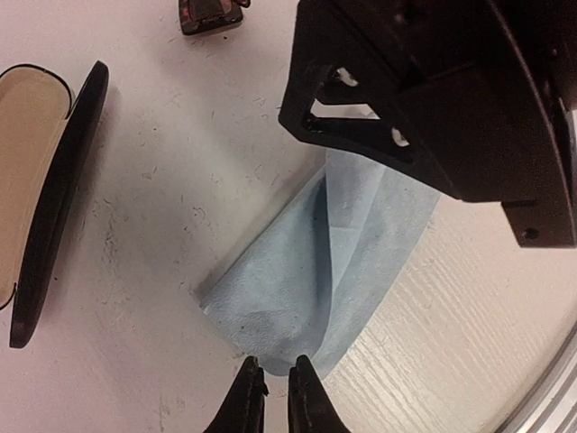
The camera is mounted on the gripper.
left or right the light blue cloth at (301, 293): right
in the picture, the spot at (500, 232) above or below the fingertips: above
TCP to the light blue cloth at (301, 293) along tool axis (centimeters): 5.5
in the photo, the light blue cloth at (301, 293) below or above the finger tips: above
